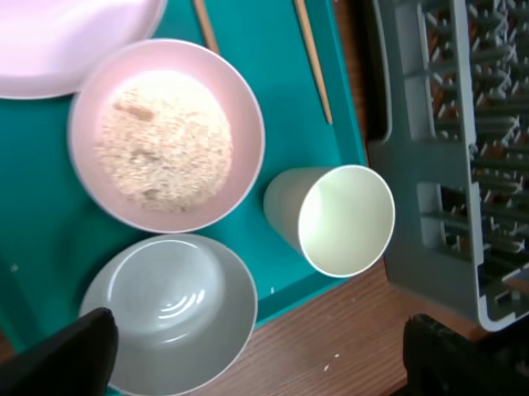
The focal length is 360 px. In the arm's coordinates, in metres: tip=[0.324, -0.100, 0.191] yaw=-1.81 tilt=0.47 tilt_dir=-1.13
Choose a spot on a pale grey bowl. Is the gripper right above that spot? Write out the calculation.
Pale grey bowl: at (176, 289)
Going straight down, the gripper lands at: (170, 210)
Offset right in the picture ≈ 0.004 m
Offset up in the picture ≈ -0.069 m
Picture right, in the arm's axes = (cos(yaw), sin(yaw)) = (cos(-1.81), sin(-1.81)) = (-0.237, -0.972)
Picture up, in the arm's axes = (-sin(yaw), cos(yaw)) = (0.972, -0.237)
Move = offset right · picture right + offset up · picture up = 0.004 · (-0.237, -0.972) + (-0.069) · (0.972, -0.237) = (-0.068, 0.012) m
Target = tip + move = (0.324, -0.100) + (-0.068, 0.012) = (0.256, -0.088) m
Length of the move = √((-0.068)² + 0.012²) = 0.069 m
Lined up (within 0.02 m)? 0.069 ≥ 0.02, so no
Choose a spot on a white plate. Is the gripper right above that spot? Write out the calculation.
White plate: at (7, 49)
Going straight down, the gripper lands at: (170, 210)
Offset right in the picture ≈ -0.093 m
Offset up in the picture ≈ 0.105 m
Picture right, in the arm's axes = (cos(yaw), sin(yaw)) = (cos(-1.81), sin(-1.81)) = (-0.237, -0.972)
Picture up, in the arm's axes = (-sin(yaw), cos(yaw)) = (0.972, -0.237)
Move = offset right · picture right + offset up · picture up = -0.093 · (-0.237, -0.972) + 0.105 · (0.972, -0.237) = (0.124, 0.066) m
Target = tip + move = (0.324, -0.100) + (0.124, 0.066) = (0.448, -0.034) m
Length of the move = √(0.124² + 0.066²) = 0.140 m
Lined up (within 0.02 m)? 0.140 ≥ 0.02, so no
